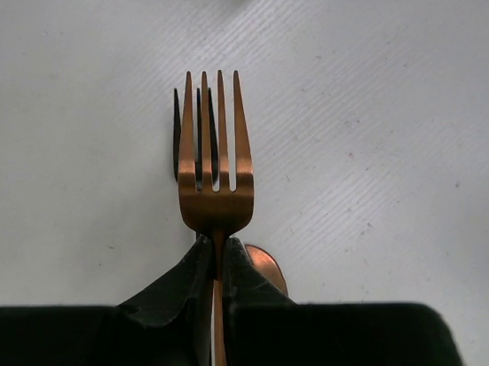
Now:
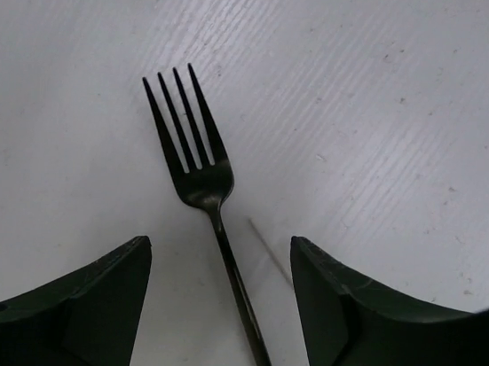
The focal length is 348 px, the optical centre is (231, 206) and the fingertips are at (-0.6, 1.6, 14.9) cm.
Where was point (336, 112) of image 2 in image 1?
[305, 150]
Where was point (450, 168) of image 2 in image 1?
[371, 210]
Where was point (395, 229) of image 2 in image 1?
[324, 242]
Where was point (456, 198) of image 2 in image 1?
[371, 231]
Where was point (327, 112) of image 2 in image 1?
[299, 148]
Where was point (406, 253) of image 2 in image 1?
[328, 262]
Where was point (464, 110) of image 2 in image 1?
[389, 172]
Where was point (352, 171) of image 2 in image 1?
[305, 194]
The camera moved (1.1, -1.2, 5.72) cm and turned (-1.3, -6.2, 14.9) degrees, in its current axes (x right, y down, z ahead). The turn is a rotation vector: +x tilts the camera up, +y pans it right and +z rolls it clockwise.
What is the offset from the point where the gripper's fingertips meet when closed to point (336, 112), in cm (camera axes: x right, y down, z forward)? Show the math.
In image 1: (305, 150)
Lens distortion: small
Corrected for the turn = (305, 150) rotated by (1.3, 6.2, -14.9) degrees = (327, 118)
Disparity in x = 327 - 336 = -9 px, too small to triangulate
Depth ≈ 15.5 cm
Right of the camera = (x - centre x) · depth / focal length = (336 - 231) · 15.5 / 348 = 4.7 cm
Down from the camera = (y - centre y) · depth / focal length = (112 - 206) · 15.5 / 348 = -4.2 cm
From the fingertips = (right, down, depth) - fingertips = (4.7, -4.2, 15.5) - (-0.6, 1.6, 14.9) = (5.3, -5.8, 0.6) cm
Between the fingers? no
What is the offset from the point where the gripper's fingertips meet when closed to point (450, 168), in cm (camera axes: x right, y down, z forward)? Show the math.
In image 1: (371, 210)
Lens distortion: small
Corrected for the turn = (371, 210) rotated by (1.3, 6.2, -14.9) degrees = (412, 159)
Disparity in x = 412 - 450 = -38 px
Pixels from centre = 412 - 231 = 181 px
Depth = (focal length · move right - pixels from centre · move ahead) / disparity = (348 · 1.1 - 181 · 5.72) / (-38) = (382.8 - 1035.32) / (-38) = -652.52 / (-38) = 17.2 cm
Right of the camera = (x - centre x) · depth / focal length = (450 - 231) · 17.2 / 348 = 10.8 cm
Down from the camera = (y - centre y) · depth / focal length = (168 - 206) · 17.2 / 348 = -1.9 cm
From the fingertips = (right, down, depth) - fingertips = (10.8, -1.9, 17.2) - (-0.6, 1.6, 14.9) = (11.4, -3.5, 2.3) cm
Between the fingers? no
